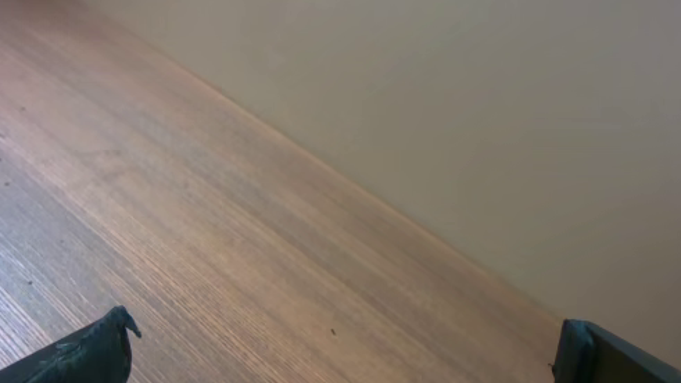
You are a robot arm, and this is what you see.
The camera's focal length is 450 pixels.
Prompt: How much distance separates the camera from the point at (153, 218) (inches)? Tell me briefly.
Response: The point at (153, 218) has a depth from the camera of 16.1 inches.

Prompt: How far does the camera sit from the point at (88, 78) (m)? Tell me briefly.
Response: In camera coordinates, the point at (88, 78) has a depth of 0.588 metres.

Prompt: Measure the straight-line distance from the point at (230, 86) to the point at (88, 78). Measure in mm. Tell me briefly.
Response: A string stretched from the point at (230, 86) to the point at (88, 78) would measure 220 millimetres.

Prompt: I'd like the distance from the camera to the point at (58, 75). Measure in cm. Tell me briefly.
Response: In camera coordinates, the point at (58, 75) has a depth of 56.2 centimetres.

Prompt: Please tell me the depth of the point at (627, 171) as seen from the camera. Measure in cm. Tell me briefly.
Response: Looking through the camera, the point at (627, 171) is about 52.5 centimetres away.

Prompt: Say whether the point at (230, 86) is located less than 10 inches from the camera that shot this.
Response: No.

